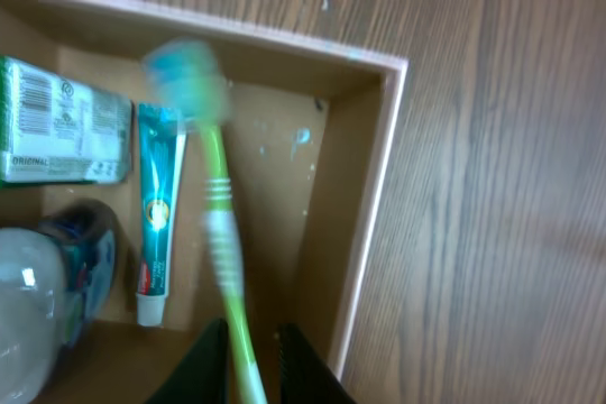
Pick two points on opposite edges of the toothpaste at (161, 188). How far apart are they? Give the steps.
Physical span ≈ 14.5 cm
Edges: (161, 108), (161, 319)
Span in the image = 319 - 108 = 211 px
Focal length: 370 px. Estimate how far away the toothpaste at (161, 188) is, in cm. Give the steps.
Distance from the camera = focal length * physical span / span in the image = 370 * 14.5 / 211 = 25.4 cm
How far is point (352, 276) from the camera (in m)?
0.172
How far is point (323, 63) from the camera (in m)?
0.166
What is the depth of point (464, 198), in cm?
27.5
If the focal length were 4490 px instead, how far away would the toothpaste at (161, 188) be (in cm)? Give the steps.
Distance from the camera = focal length * physical span / span in the image = 4490 * 14.5 / 211 = 308.6 cm
